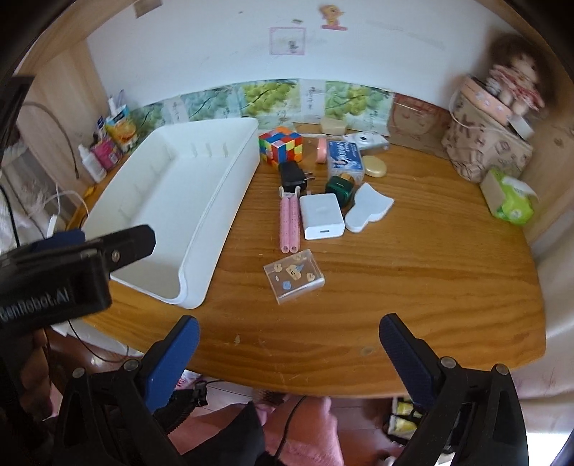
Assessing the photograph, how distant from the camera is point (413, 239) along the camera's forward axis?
0.999 feet

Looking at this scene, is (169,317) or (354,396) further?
(169,317)

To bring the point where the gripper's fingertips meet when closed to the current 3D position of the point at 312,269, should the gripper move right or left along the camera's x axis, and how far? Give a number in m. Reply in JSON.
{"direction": "right", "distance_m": 0.024}

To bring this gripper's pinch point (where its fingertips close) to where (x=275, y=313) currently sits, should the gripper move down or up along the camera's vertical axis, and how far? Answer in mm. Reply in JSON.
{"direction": "down", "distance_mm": 36}

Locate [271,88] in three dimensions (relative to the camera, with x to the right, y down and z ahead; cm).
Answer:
(-4.6, -38.4, 40.7)

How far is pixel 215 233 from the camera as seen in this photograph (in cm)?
27.2

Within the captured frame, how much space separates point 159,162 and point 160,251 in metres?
0.23

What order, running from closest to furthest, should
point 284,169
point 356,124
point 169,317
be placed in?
point 169,317
point 284,169
point 356,124

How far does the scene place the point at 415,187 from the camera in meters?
0.35

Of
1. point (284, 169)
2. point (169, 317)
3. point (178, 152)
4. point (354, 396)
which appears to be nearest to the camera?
point (354, 396)

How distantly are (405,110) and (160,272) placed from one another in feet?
2.00

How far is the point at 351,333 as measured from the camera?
249 millimetres

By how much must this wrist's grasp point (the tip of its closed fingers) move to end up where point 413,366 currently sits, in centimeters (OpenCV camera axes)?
(4.8, 0.9, -5.8)

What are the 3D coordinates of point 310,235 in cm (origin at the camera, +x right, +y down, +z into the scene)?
(2.6, -2.4, 29.8)

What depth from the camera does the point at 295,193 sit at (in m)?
0.32

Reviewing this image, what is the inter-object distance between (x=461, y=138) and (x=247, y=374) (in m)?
0.59

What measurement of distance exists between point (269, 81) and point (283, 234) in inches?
15.12

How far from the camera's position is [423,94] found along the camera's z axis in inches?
13.47

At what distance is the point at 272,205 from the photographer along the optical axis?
341 millimetres

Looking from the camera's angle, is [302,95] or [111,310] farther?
[302,95]

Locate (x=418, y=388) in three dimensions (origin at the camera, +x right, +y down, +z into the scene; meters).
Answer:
(0.049, 0.053, 0.064)

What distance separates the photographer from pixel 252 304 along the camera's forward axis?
0.887 ft

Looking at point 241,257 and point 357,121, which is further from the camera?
point 357,121

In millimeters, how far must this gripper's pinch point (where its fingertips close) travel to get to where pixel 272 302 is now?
146

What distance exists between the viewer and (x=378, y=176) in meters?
0.36

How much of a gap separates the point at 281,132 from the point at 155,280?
1.058ft

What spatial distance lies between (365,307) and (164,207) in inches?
14.59
